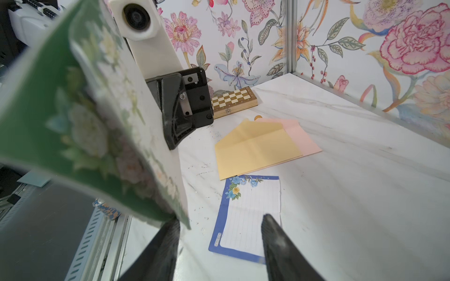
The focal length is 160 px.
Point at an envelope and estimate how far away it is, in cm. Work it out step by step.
Pixel: (258, 145)
Endpoints: (216, 155), (287, 134)
Apparent size = √((287 − 216)² + (155 − 134)²) = 74 px
Physical size ≈ 22.1 cm
Depth = focal length × physical size / apparent size = 160 × 22.1 / 74 = 47.8 cm
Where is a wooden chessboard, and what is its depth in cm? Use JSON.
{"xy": [230, 102], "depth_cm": 64.3}
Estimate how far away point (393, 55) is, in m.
0.388
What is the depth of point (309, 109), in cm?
52.1
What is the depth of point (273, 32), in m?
0.710
